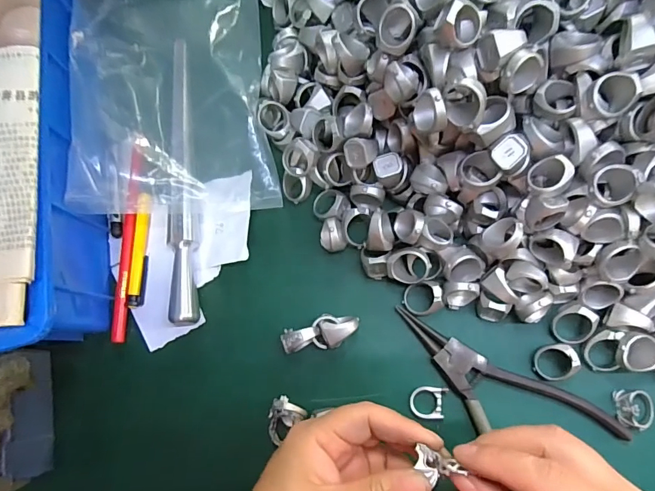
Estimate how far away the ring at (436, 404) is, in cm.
29.4
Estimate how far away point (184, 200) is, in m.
0.308
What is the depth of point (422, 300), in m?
0.293
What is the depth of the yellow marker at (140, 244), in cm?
32.4
